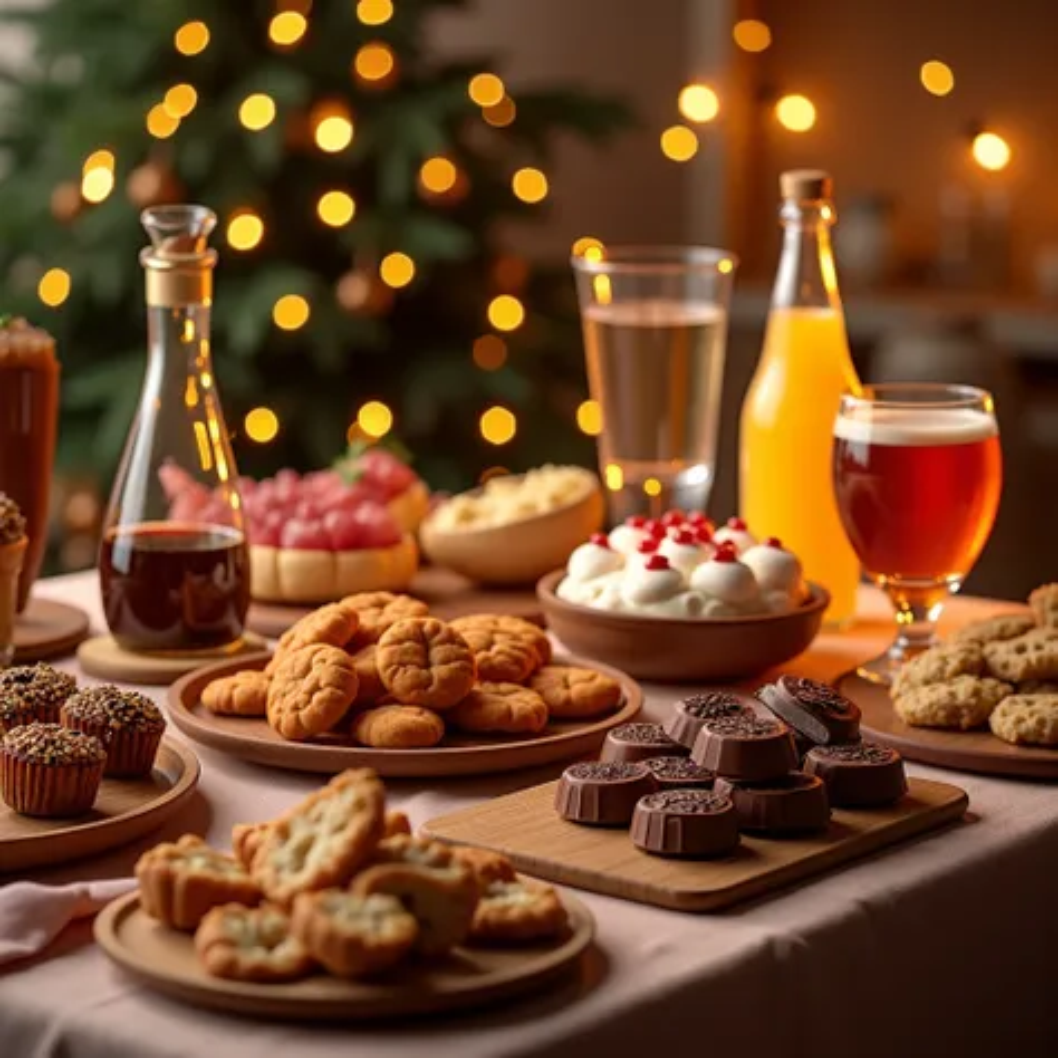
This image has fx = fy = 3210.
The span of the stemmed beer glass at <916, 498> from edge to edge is 0.1 m.
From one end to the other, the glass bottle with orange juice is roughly 0.3 m.
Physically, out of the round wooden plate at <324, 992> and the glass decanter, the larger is the glass decanter.
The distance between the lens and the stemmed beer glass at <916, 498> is 1.9 m.
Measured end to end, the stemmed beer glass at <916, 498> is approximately 0.2 m.
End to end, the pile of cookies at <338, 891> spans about 0.2 m.
